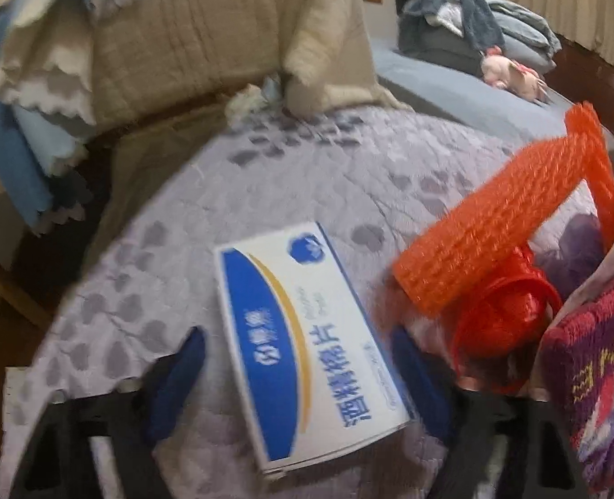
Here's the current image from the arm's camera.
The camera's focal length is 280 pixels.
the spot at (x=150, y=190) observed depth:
1054 mm
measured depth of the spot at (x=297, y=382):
89 mm
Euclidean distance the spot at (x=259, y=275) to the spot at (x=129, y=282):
100 mm
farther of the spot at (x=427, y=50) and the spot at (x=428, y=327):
the spot at (x=427, y=50)
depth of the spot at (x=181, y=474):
84 mm
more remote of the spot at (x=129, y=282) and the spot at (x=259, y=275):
the spot at (x=129, y=282)
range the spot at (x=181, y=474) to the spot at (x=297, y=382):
77 mm
